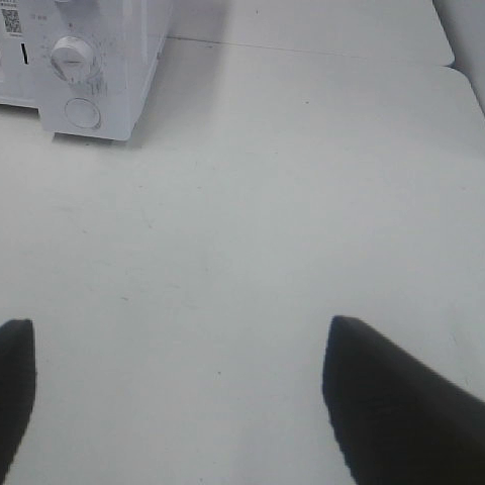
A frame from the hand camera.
### Gripper needs to go left or right to reach the round button @ (x=83, y=113)?
Left

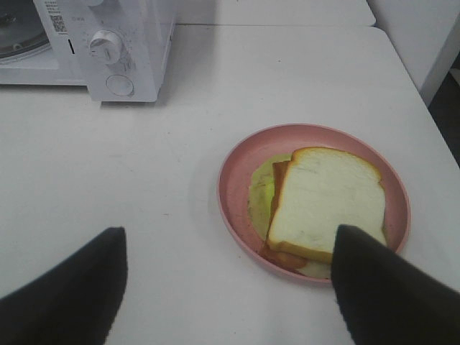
### Gripper needs to go left or right to reach the pink plate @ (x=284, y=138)?
Right

